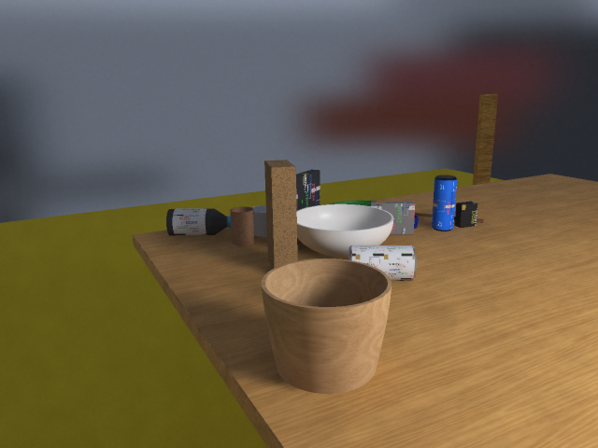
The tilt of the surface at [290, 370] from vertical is 10°.
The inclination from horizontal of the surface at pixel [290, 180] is 90°.
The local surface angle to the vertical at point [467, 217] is 0°.
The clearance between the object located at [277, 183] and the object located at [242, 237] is 4.5 inches.
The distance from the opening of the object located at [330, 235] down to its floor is 2.8 inches.
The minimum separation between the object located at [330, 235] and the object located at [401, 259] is 1.8 inches.
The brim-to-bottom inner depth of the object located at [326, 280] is 4.6 inches.
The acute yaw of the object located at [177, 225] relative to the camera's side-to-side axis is 1°.
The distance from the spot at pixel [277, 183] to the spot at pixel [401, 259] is 10.5 inches.
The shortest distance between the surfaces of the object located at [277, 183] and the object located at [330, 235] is 0.9 inches.
